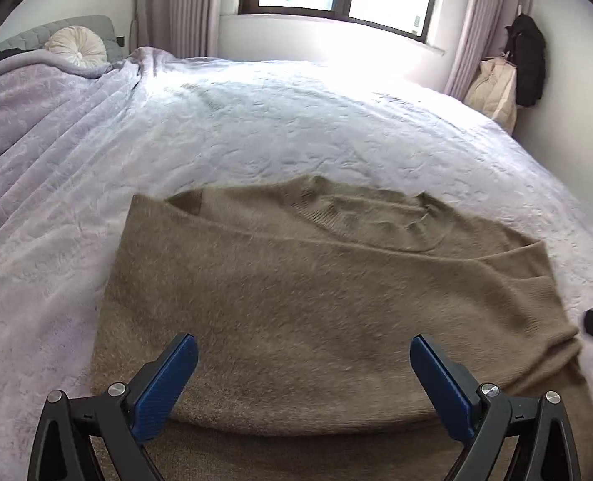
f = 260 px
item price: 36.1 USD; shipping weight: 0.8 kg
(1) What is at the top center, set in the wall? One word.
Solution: Window
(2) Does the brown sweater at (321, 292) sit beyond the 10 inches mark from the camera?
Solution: nope
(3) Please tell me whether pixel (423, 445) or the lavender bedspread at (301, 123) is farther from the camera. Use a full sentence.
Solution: Of pixel (423, 445) and the lavender bedspread at (301, 123), the one with the larger depth is the lavender bedspread at (301, 123).
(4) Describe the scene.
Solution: A partly folded brown sweater lies on a bed with a pale lavender cover, with two black gripper jaws with blue pads in front of it. Behind the bed are a window with curtains, a round cushion, and a beige and a black garment hanging by the wall.
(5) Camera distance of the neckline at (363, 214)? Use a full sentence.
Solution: From where the picture was taken, the neckline at (363, 214) is about 9.1 inches away.
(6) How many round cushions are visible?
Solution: There is one round cushion.
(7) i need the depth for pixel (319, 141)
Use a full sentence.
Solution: From the viewpoint of this photo, pixel (319, 141) is 13.4 inches away.
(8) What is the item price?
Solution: The item price is 36.1 USD.
